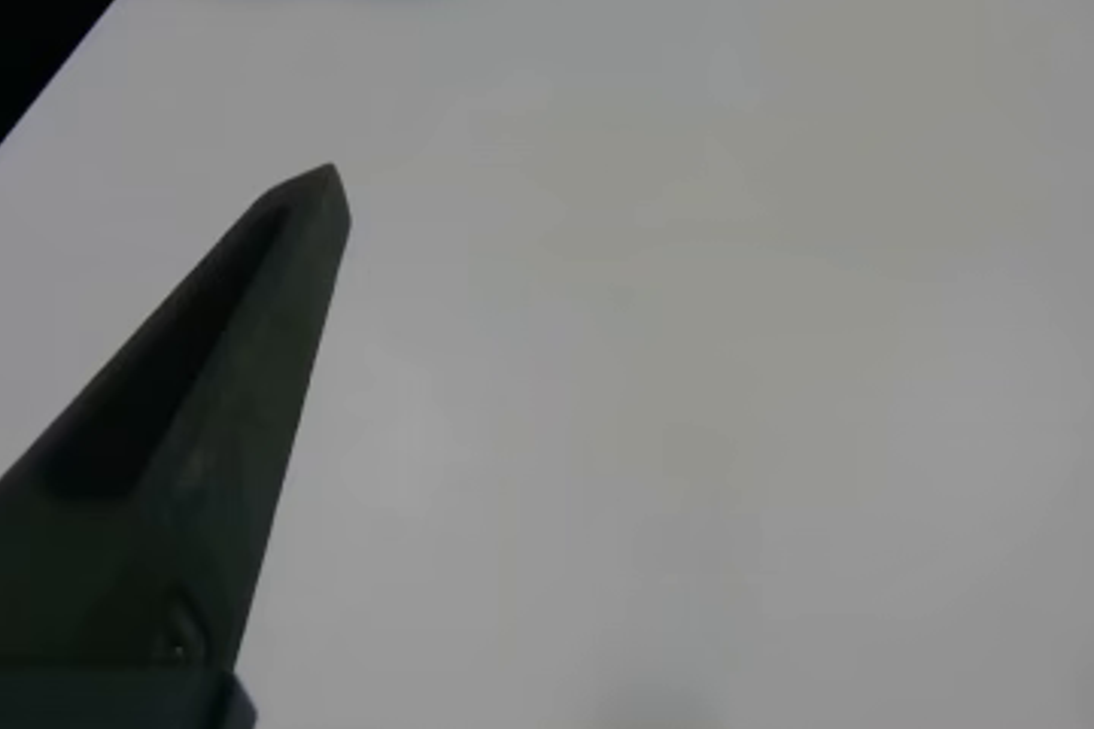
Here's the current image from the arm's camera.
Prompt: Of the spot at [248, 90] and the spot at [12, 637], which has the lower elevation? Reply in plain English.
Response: The one that's lower is the spot at [248, 90].

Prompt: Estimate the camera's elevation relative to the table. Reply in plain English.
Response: The camera is 0.225 meters above the table.

